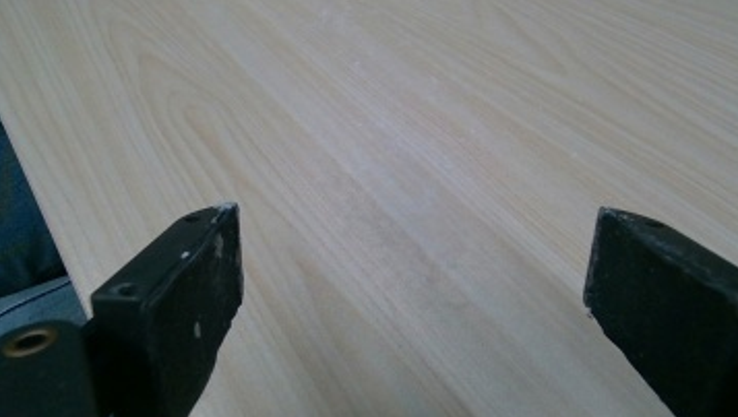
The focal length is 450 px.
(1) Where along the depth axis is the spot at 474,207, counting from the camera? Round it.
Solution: approximately 18 cm
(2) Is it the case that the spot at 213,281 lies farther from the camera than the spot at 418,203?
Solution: no
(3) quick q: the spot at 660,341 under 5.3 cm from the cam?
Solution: no
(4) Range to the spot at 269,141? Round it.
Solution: approximately 20 cm
